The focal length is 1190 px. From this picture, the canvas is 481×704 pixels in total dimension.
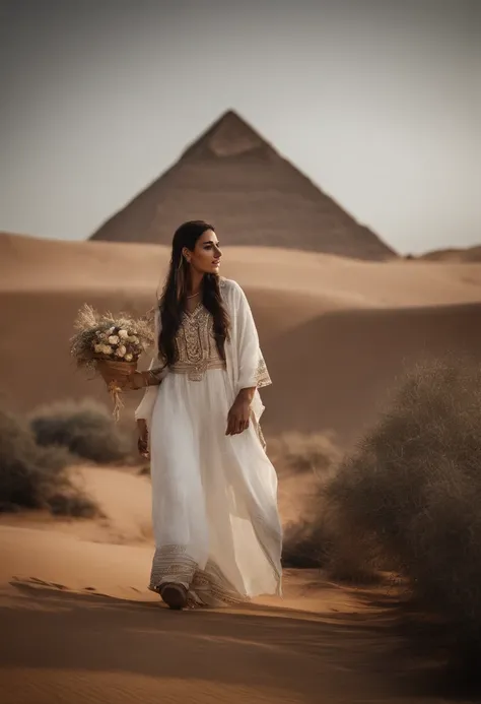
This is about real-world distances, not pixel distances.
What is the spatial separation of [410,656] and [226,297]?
7.52ft

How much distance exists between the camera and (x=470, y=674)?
4.91m

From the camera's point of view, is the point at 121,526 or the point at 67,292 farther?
the point at 67,292

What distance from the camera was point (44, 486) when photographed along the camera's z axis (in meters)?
11.3

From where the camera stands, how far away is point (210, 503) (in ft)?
21.7

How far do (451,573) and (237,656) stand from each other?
98 cm

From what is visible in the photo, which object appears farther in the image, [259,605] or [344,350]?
[344,350]

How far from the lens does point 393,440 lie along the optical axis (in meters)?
7.04

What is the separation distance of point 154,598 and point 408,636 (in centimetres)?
176

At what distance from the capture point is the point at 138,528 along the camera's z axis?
36.8ft

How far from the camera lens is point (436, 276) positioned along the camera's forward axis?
4731cm

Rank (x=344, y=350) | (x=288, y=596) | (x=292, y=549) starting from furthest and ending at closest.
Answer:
(x=344, y=350), (x=292, y=549), (x=288, y=596)

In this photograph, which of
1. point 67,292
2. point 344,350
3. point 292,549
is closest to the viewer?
point 292,549

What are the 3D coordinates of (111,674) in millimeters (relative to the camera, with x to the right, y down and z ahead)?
(-519, 1291, 4758)

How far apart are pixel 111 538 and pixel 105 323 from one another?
4178 millimetres

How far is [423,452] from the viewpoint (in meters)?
6.49

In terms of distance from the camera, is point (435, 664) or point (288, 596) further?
point (288, 596)

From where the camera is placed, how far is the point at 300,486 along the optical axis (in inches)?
537

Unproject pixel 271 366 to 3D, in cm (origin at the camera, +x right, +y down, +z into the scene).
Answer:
(59, 27, 2273)

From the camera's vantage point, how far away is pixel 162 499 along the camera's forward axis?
20.5 feet

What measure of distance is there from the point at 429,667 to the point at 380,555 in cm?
143

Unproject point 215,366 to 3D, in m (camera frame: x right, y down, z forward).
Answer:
(-0.14, 0.08, 6.64)

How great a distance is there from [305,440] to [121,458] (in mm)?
3140
